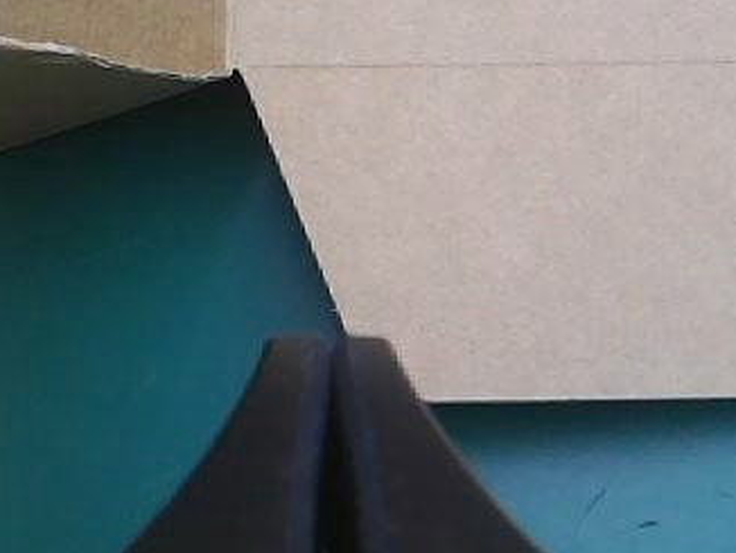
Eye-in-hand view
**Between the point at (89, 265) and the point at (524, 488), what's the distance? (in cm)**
13.4

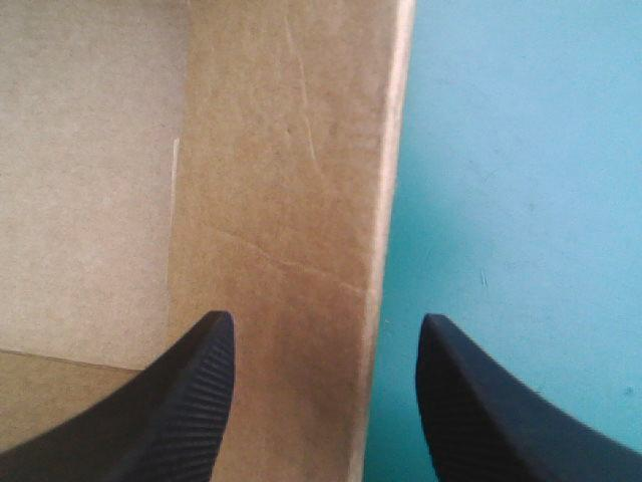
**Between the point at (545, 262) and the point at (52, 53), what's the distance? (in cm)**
23.7

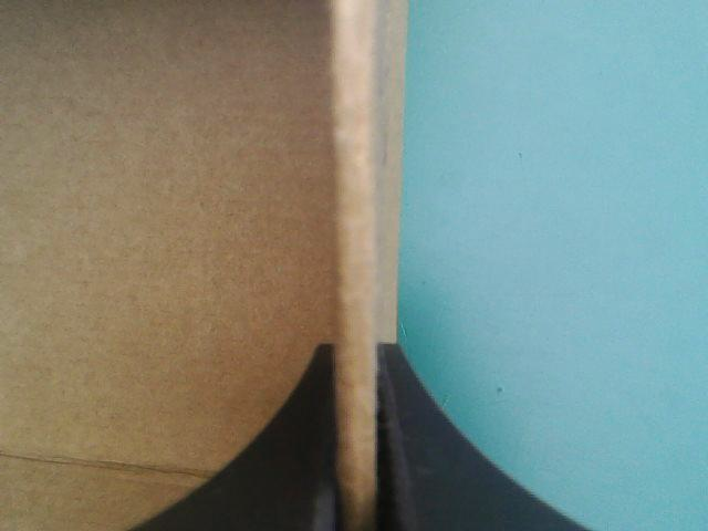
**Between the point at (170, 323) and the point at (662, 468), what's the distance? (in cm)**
32.2

